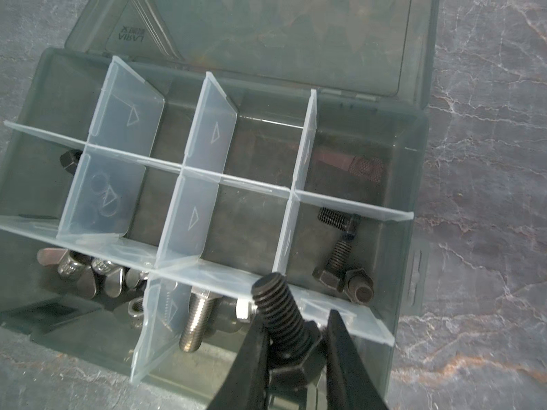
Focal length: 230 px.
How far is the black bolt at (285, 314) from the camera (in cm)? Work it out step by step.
True span ≈ 1.3 cm
Edges: (264, 325), (298, 309)
Span in the image = sqrt((298 - 264)^2 + (325 - 309)^2) = 38 px
Depth = focal length * true span / span in the image = 230 * 1.3 / 38 = 7.9 cm
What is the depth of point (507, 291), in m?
0.174
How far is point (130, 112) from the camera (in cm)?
18.5
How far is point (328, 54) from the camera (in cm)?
21.2
